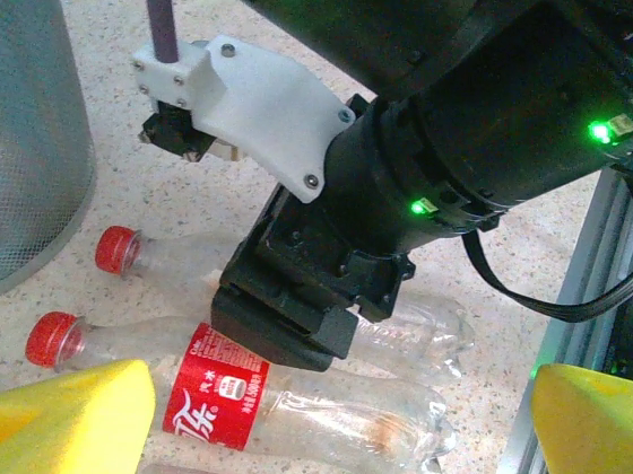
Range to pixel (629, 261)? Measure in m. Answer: Pixel (629, 261) lies at roughly 0.419m from the camera.
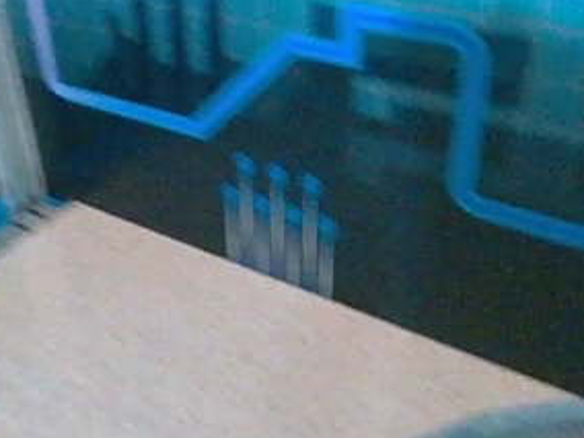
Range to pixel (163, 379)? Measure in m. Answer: Pixel (163, 379) lies at roughly 0.713m from the camera.
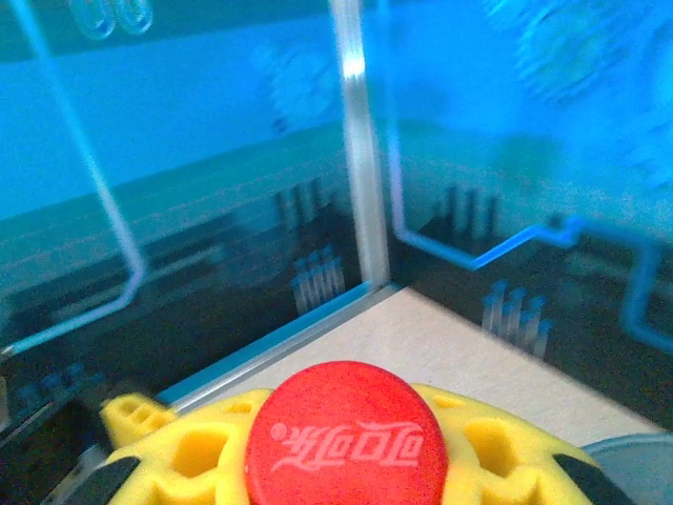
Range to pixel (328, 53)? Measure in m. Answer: Pixel (328, 53) lies at roughly 0.788m from the camera.
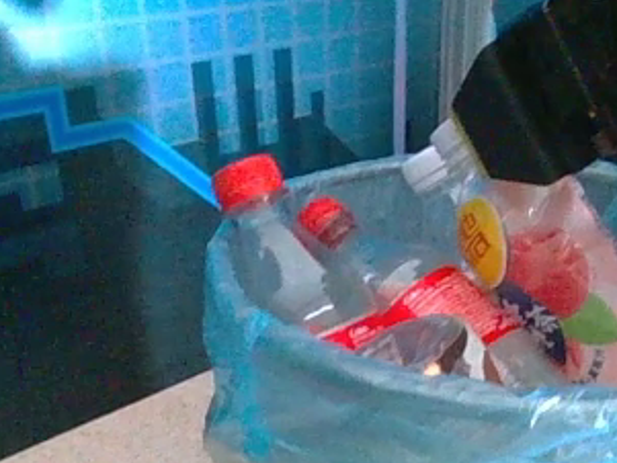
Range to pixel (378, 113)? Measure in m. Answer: Pixel (378, 113) lies at roughly 0.849m from the camera.
